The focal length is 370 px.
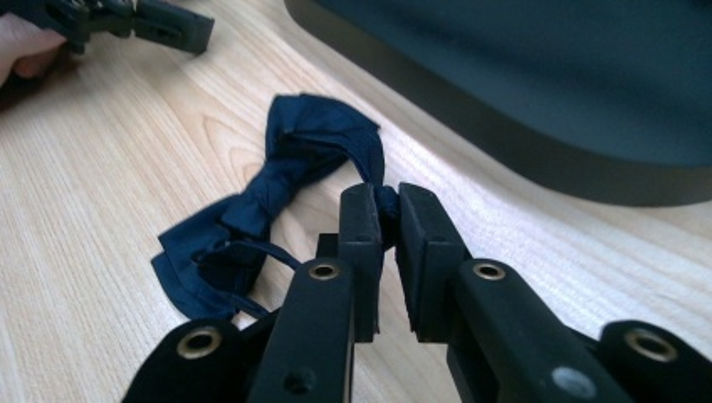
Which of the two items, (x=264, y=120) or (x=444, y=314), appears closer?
(x=444, y=314)

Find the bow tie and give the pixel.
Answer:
(277,178)

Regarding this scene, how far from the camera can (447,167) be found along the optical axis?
162 mm

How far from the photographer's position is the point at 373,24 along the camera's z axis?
8.35 inches

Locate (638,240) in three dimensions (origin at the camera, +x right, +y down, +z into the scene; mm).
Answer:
(106, 15, 135)

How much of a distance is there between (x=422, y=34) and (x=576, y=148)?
0.115m

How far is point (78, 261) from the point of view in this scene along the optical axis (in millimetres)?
168

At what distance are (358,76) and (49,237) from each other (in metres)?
0.175

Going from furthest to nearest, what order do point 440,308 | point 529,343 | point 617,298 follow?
1. point 617,298
2. point 440,308
3. point 529,343

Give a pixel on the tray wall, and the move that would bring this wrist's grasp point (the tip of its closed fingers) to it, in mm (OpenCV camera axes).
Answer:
(506, 126), offset (49, -35, 26)

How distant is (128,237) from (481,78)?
186mm

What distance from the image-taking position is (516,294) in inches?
2.49

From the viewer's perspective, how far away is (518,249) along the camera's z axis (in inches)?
5.54

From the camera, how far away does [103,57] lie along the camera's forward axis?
0.800 feet

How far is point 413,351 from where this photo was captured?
12.9 centimetres

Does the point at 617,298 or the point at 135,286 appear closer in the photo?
the point at 617,298

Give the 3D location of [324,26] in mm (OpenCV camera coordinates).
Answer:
(-17, -95, 198)

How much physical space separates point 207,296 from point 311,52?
0.484 ft

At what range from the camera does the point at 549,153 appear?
0.436 feet
